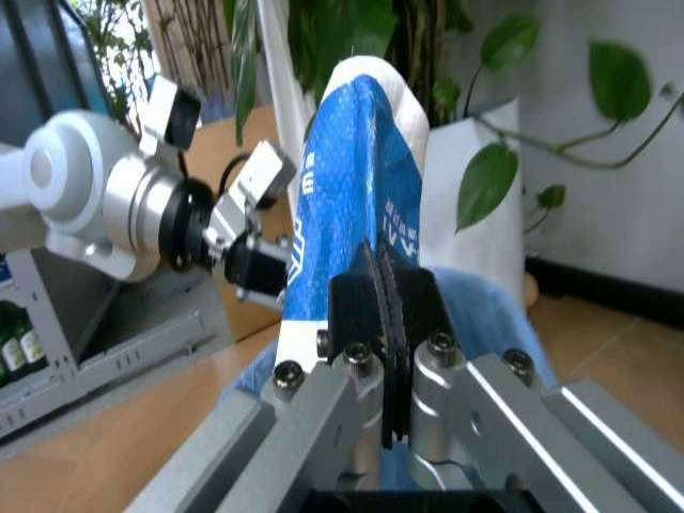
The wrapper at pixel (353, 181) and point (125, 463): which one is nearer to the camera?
wrapper at pixel (353, 181)
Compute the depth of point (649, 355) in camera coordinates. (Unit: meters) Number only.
0.657
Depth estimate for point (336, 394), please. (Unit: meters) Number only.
0.073
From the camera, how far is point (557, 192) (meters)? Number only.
0.761
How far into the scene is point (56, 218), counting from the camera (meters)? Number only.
0.308
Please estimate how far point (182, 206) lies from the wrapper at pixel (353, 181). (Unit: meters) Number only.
0.217
